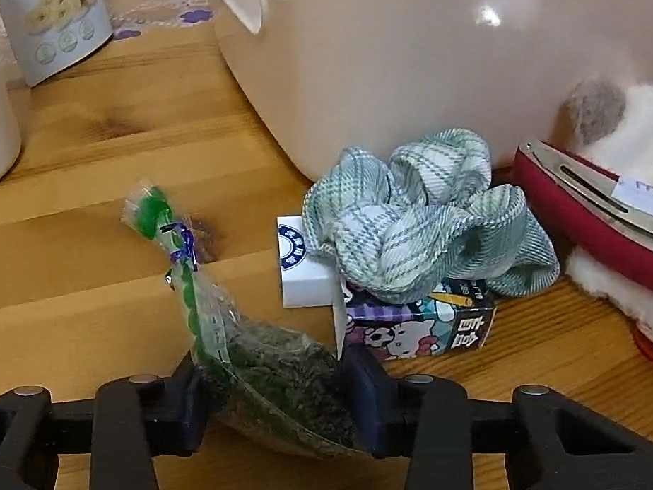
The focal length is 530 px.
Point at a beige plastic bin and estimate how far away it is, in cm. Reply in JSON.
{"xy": [387, 6], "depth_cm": 15.1}
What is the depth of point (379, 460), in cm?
14.7
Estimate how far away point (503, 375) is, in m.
0.17
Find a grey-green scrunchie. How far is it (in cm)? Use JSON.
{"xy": [407, 223], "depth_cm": 15.8}
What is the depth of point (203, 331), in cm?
11.7
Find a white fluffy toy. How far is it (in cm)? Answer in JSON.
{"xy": [650, 134], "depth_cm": 19.8}
